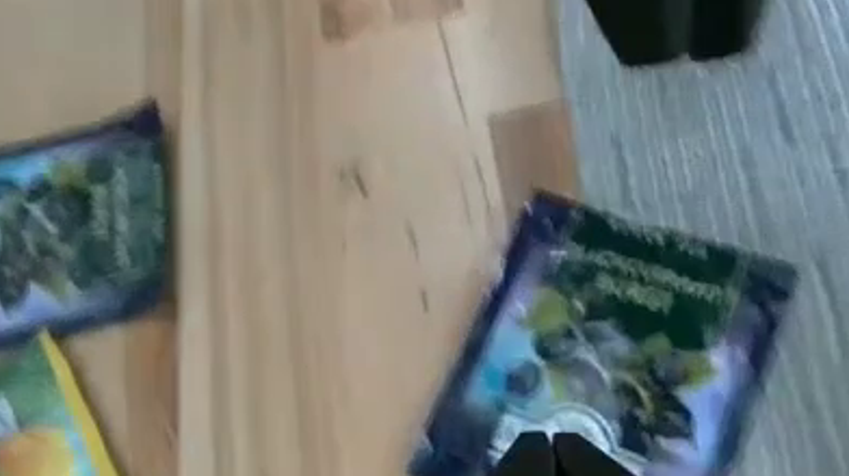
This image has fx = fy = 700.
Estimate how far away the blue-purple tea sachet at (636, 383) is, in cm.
15.6
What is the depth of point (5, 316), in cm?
18.4
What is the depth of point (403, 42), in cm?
20.1
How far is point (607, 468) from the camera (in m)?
0.089
